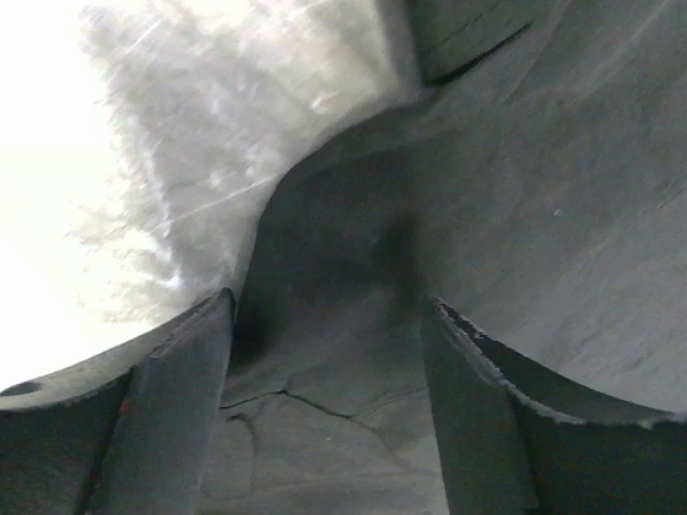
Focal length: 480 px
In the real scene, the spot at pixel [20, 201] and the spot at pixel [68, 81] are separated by 36 millimeters, point to point.
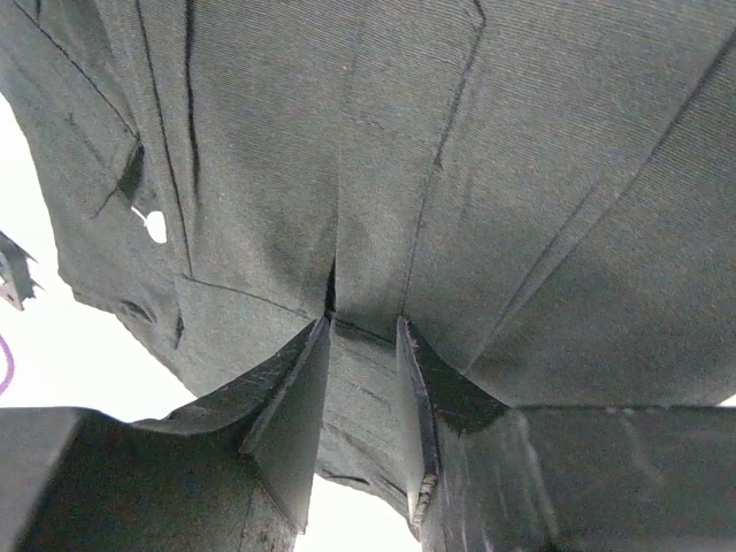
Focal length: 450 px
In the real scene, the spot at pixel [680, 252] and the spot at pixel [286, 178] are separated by 101 millimeters, point to point.
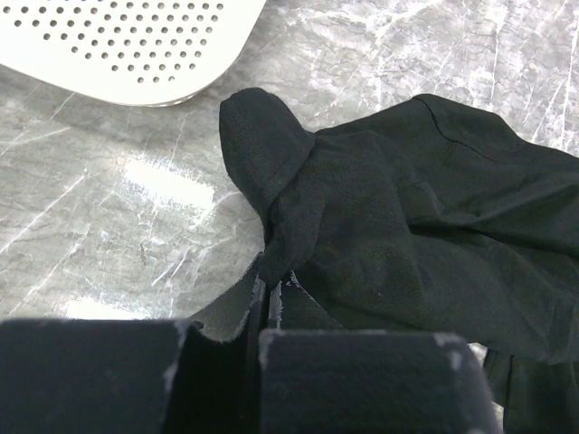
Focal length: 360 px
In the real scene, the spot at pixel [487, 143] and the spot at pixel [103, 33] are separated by 354 millimeters, point to point.
